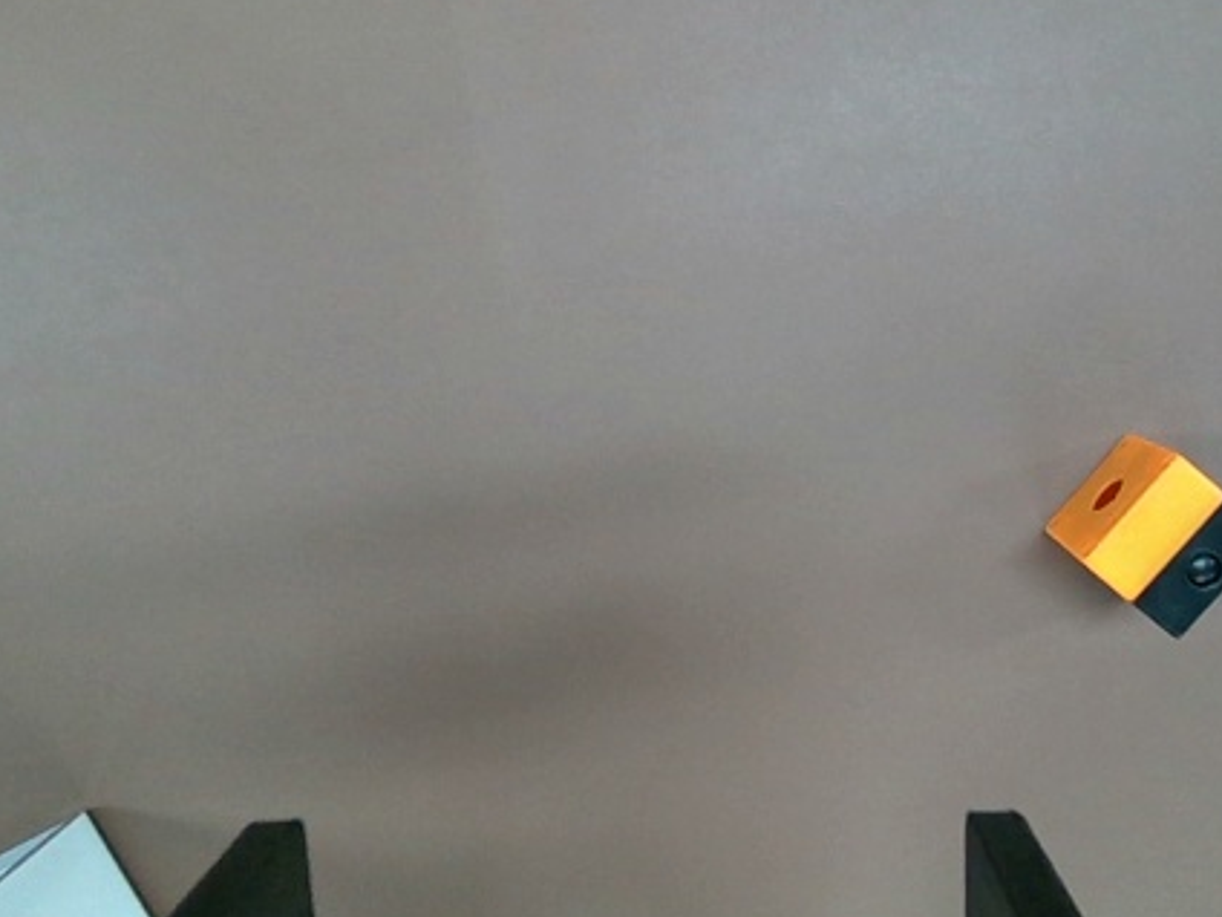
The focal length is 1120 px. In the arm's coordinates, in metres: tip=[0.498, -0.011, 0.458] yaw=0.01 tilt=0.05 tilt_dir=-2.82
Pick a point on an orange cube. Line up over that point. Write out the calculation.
Orange cube: pixel (1134, 511)
Where the gripper would land: (725, 426)
Offset right in the picture ≈ 0.204 m
Offset up in the picture ≈ -0.035 m
Picture right, in the arm's axes = (cos(yaw), sin(yaw)) = (cos(0.01), sin(0.01)) = (1.000, 0.010)
Picture up, in the arm's axes = (-sin(yaw), cos(yaw)) = (-0.010, 1.000)
Move = offset right × picture right + offset up × picture up = 0.204 × (1.000, 0.010) + (-0.035) × (-0.010, 1.000) = (0.204, -0.033) m
New position = tip + move = (0.498, -0.011) + (0.204, -0.033) = (0.702, -0.044) m
Length of the move = √(0.204² + (-0.033)²) = 0.207 m
Already lined up (within 0.02 m)? 0.207 ≥ 0.02, so no
